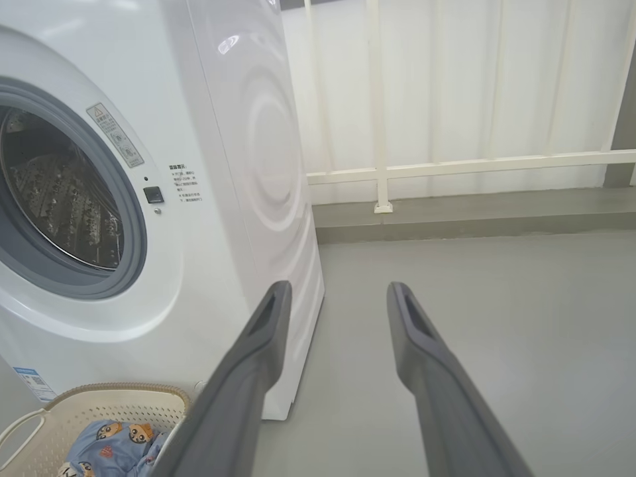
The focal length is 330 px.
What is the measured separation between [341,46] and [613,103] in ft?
2.994

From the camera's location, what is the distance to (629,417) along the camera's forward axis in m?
0.494

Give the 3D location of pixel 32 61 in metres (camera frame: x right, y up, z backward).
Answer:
(-0.328, 0.204, -0.385)

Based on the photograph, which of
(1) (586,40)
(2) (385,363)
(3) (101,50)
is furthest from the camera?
(1) (586,40)

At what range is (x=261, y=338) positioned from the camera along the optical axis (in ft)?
0.275

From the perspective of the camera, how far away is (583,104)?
1.044 m

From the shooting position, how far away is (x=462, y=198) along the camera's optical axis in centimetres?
132.1

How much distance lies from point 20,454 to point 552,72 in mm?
1601

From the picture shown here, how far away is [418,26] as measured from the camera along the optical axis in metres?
1.072

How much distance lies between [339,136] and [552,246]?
2.749 ft

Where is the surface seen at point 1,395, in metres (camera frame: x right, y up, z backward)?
(-0.788, -0.388, -0.771)

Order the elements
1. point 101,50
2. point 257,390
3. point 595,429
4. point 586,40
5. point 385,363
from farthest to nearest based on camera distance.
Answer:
point 586,40
point 385,363
point 595,429
point 101,50
point 257,390

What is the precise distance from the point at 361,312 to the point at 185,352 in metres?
0.469

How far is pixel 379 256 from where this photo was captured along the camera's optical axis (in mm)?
1121

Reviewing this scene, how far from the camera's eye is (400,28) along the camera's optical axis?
3.565 feet

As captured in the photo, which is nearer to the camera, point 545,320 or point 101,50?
point 101,50

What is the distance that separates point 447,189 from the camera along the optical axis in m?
1.361

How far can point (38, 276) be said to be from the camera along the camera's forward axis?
0.544 metres

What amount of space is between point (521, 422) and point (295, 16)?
130.6cm

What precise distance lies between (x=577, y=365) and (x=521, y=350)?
0.102 metres

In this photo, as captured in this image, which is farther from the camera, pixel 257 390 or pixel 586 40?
pixel 586 40

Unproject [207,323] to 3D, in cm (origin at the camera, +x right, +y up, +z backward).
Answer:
(-16.8, -12.9, -49.2)

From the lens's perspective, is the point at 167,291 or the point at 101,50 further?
the point at 167,291
